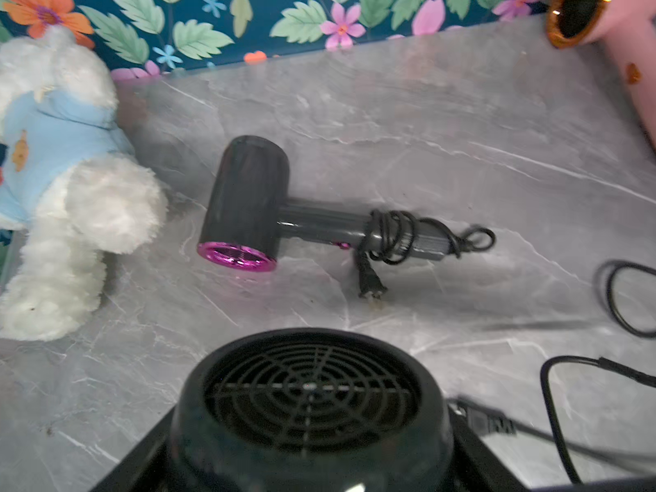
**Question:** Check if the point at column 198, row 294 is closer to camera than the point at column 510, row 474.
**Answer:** No.

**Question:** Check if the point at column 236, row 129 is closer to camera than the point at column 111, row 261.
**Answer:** No.

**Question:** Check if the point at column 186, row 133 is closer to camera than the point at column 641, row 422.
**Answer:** No.

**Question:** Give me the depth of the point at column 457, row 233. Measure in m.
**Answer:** Around 0.300m.

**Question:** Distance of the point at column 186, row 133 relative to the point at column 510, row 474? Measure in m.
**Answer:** Around 0.420m.

